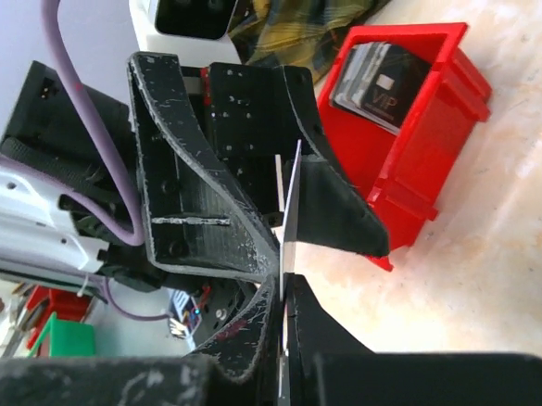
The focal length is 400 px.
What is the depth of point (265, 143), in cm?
22.4
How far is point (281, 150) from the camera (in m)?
0.23
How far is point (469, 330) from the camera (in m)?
0.28
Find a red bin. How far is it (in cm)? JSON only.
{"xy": [395, 164], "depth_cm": 27.8}
